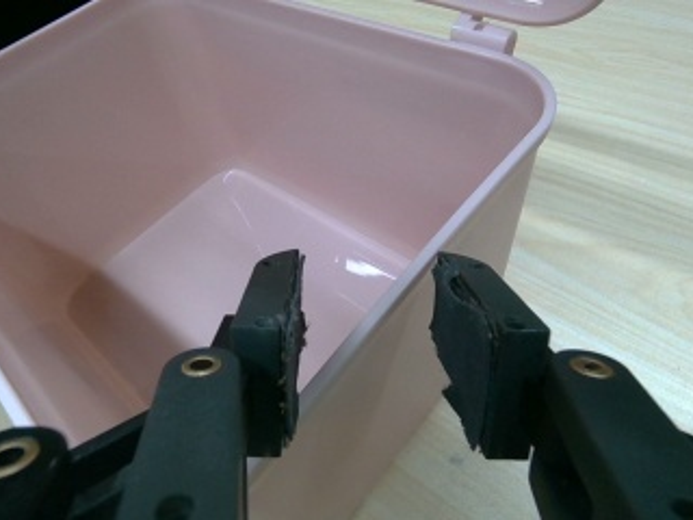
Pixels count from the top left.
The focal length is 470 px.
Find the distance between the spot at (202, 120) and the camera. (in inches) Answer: 11.1in
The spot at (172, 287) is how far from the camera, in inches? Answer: 10.4in
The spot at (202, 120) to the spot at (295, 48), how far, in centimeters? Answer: 10.3cm
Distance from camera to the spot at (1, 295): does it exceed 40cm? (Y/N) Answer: N
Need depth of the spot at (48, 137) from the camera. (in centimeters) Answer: 22.5cm
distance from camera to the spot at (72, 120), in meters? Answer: 0.230m
